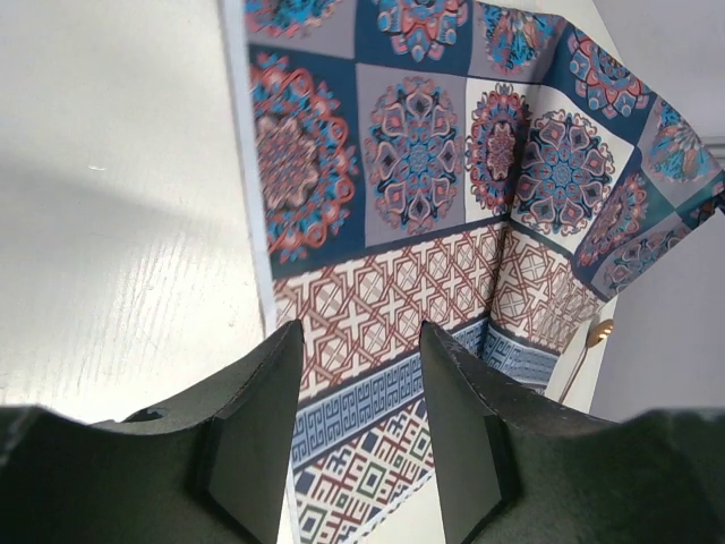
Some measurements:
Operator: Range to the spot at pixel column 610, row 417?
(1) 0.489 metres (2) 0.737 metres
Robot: (2) 0.737 metres
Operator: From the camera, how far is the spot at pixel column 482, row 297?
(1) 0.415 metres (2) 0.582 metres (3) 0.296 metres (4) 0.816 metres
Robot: (1) 0.415 metres
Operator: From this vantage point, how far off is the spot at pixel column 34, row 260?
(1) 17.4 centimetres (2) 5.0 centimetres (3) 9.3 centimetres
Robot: (1) 17.4 centimetres
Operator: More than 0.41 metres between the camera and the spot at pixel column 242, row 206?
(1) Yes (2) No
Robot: (2) No
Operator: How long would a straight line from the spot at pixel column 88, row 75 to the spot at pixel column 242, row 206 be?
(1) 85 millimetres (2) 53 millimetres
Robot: (1) 85 millimetres
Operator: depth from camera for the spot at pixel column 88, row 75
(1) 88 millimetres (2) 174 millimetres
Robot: (2) 174 millimetres
